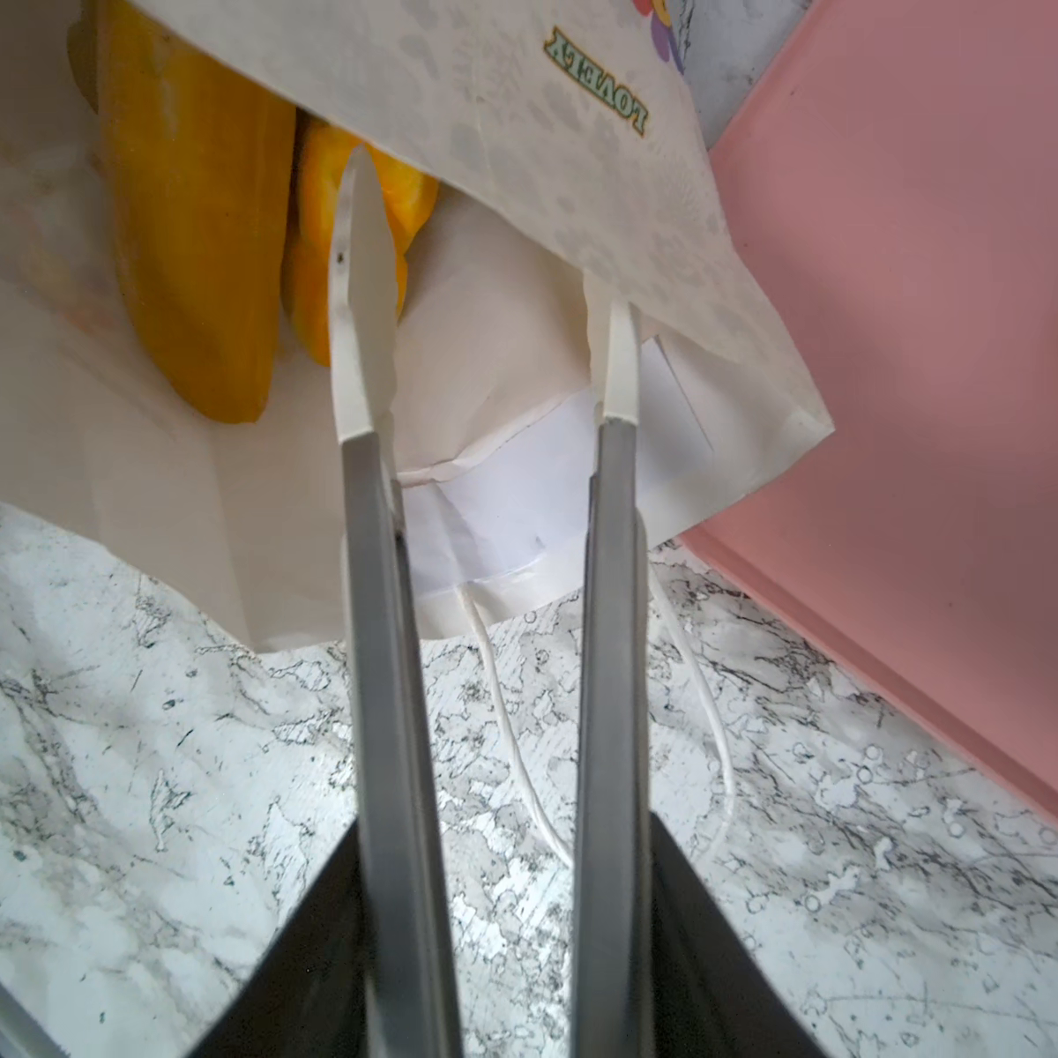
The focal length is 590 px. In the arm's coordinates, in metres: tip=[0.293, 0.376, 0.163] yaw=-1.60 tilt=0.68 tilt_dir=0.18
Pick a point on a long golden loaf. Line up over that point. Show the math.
Long golden loaf: pixel (189, 210)
Going straight down, the gripper lands at: (505, 847)
Offset right in the image ≈ -0.092 m
Offset up in the image ≈ 0.139 m
Image right, in the arm's axes = (cos(yaw), sin(yaw)) = (cos(-1.60), sin(-1.60)) = (-0.029, -1.000)
Image up, in the arm's axes = (-sin(yaw), cos(yaw)) = (1.000, -0.029)
Move = offset right × image right + offset up × image up = -0.092 × (-0.029, -1.000) + 0.139 × (1.000, -0.029) = (0.142, 0.088) m
Goal = tip + move = (0.293, 0.376) + (0.142, 0.088) = (0.435, 0.464) m
Length of the move = √(0.142² + 0.088²) = 0.167 m
Already lined up (within 0.02 m)? 0.167 ≥ 0.02, so no
